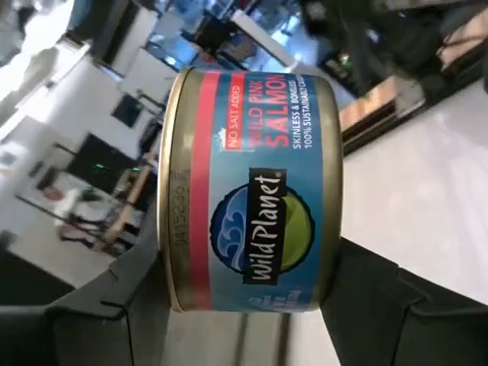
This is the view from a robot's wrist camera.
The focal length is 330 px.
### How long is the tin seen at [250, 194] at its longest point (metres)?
0.067 m.

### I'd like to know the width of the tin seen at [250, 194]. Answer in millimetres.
45 mm.

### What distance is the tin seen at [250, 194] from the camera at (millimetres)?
80 mm.

